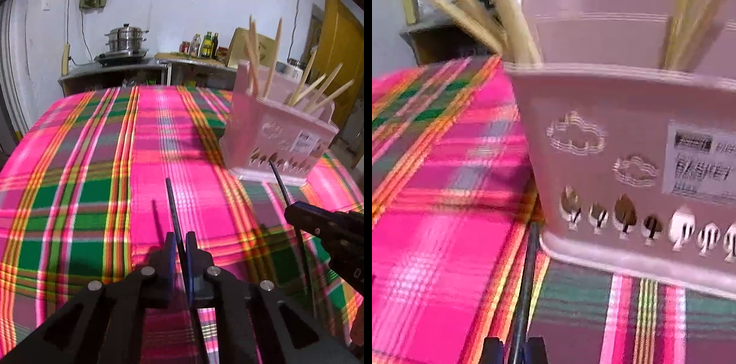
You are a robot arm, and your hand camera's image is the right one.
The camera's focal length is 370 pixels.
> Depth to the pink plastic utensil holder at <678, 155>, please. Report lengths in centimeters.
14.2
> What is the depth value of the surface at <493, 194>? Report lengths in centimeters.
26.1
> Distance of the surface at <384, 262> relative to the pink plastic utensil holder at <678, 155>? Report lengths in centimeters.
18.8
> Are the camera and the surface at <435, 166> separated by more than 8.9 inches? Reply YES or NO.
YES
